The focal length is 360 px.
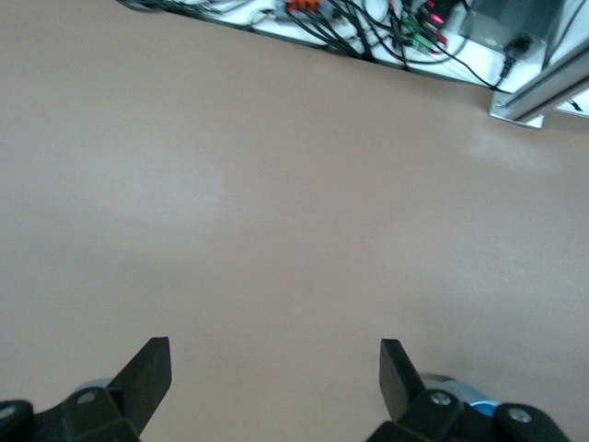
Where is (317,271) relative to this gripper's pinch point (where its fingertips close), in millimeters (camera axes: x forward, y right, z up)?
(382, 42, -8)

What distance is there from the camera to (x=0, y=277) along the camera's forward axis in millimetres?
564

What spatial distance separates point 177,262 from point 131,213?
0.11 metres

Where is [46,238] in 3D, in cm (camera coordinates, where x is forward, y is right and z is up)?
(56.6, -40.2, -2.2)

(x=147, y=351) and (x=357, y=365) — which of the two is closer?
(x=147, y=351)

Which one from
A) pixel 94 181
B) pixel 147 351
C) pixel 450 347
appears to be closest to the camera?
pixel 147 351

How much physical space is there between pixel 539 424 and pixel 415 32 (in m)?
0.57

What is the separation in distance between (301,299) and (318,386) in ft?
0.43

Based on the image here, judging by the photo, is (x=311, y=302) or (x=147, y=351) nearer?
(x=147, y=351)

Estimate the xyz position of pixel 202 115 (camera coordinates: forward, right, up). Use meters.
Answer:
(0.569, -0.151, 0.175)

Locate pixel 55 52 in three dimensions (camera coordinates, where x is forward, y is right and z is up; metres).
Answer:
(0.585, -0.400, 0.286)

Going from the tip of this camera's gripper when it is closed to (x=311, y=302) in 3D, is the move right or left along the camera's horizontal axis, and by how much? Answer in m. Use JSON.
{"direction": "right", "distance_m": 0.032}

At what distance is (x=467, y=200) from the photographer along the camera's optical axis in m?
0.55

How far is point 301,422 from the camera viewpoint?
53.3 cm

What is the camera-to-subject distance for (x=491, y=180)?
546 millimetres

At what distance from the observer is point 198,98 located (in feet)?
1.87

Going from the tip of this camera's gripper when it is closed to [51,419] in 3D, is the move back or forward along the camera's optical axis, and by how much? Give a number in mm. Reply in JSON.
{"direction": "back", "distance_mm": 60}

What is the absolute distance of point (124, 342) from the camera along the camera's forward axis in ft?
1.81

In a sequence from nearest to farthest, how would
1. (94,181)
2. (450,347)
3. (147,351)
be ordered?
1. (147,351)
2. (450,347)
3. (94,181)

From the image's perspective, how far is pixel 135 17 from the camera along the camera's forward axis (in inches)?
23.00

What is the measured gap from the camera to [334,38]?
554 mm

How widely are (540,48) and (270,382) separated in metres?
0.62

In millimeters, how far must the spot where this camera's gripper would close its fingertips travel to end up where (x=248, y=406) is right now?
435

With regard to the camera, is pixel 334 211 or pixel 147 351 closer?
pixel 147 351

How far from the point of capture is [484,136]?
550 millimetres

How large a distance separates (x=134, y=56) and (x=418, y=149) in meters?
0.48

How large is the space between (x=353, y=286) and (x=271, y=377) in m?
0.19
